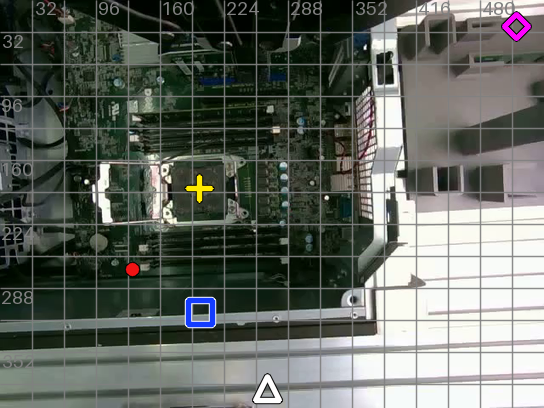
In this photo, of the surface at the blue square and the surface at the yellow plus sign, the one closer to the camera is the surface at the blue square.
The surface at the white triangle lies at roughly thirty-nine centimetres from the camera.
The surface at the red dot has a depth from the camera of thirty-seven centimetres.
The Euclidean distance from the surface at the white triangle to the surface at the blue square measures twenty-two centimetres.
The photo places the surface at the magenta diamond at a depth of thirty-six centimetres.
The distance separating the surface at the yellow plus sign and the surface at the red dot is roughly twelve centimetres.
